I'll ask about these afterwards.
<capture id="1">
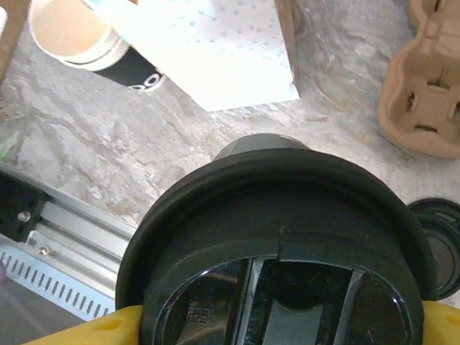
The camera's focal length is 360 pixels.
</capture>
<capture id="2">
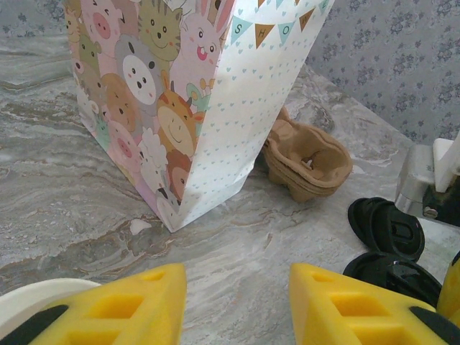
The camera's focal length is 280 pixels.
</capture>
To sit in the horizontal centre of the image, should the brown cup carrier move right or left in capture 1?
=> left
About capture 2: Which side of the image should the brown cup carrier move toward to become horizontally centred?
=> left
